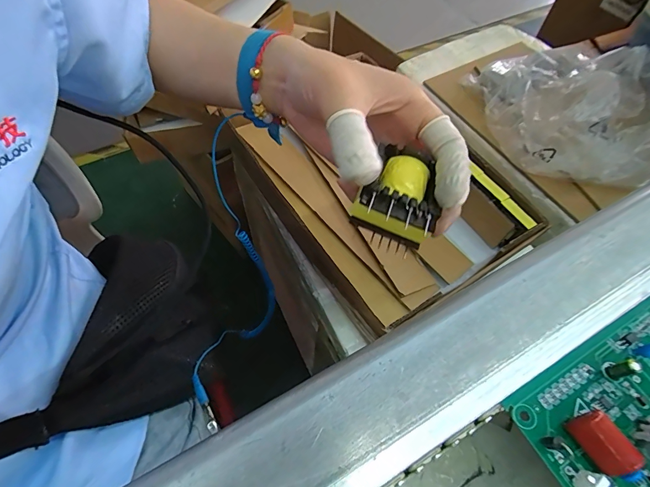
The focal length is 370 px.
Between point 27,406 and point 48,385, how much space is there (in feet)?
0.051

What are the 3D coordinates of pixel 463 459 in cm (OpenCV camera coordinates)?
(9.0, 14.1, 24.3)

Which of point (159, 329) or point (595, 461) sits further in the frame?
point (159, 329)

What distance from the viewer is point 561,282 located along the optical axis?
0.602ft

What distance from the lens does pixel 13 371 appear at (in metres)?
0.256

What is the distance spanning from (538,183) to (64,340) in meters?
0.581

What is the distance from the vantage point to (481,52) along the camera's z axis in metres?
0.713

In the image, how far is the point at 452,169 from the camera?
186mm

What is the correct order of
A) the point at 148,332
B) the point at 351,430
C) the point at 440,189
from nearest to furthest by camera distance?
the point at 351,430
the point at 440,189
the point at 148,332

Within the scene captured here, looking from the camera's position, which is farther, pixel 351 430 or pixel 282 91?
pixel 282 91

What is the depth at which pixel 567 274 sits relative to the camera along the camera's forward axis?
0.187 m

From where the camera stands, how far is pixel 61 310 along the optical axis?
289 millimetres

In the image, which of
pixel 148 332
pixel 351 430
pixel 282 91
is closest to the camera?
pixel 351 430

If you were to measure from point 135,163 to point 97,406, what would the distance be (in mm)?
957

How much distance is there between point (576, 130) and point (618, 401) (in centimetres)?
44.3

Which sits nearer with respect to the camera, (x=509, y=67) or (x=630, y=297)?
(x=630, y=297)

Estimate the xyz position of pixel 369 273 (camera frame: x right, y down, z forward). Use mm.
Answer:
(50, 34, 417)

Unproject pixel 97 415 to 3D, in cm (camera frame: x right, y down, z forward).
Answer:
(-17.1, 12.9, 27.9)

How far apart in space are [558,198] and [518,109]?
0.142 m

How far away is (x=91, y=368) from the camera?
0.263m

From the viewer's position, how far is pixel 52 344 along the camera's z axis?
0.904 feet

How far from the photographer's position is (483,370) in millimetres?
162

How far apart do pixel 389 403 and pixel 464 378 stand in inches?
1.36
